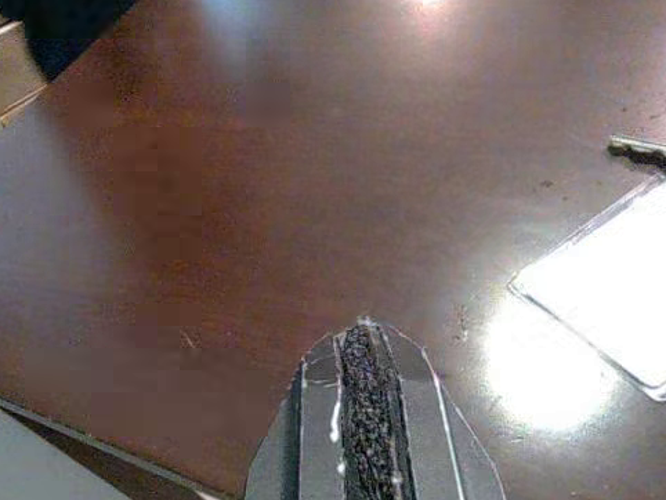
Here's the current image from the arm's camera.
Question: the key at pixel (662, 154) or the card holder at pixel (657, 283) nearer to camera
Tell me briefly.
Answer: Going with the card holder.

Question: quick check: pixel (513, 235) or pixel (4, 184) closer to cam? Tell me briefly.
Answer: Pixel (513, 235) is nearer.

Question: Report the depth value at pixel (630, 229). No need to be exact. Tell me briefly.
Answer: Roughly 21 centimeters.

